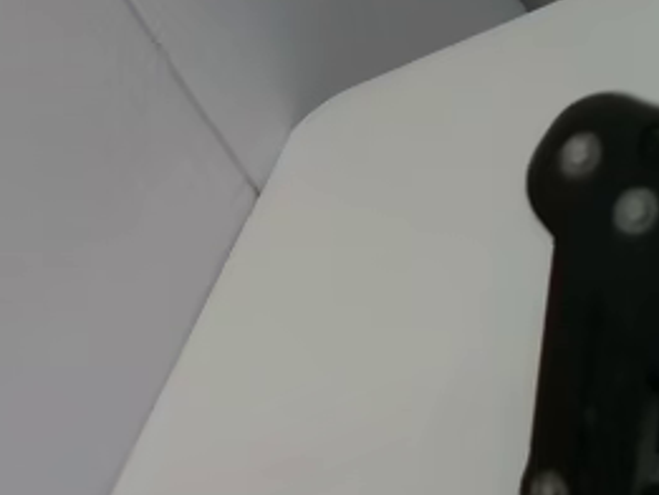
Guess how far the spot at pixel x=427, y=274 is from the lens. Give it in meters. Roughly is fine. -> 0.56 meters
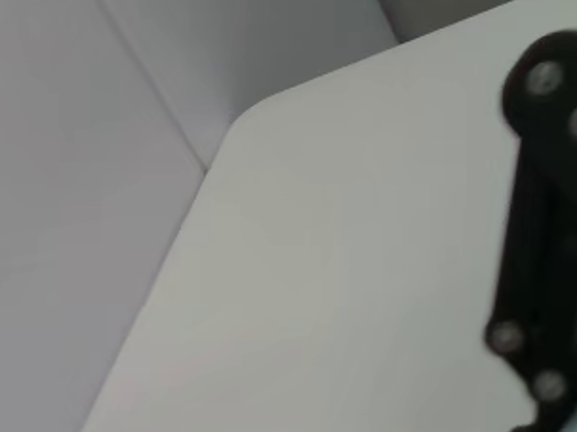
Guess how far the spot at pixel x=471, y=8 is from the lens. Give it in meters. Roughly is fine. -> 1.06 meters
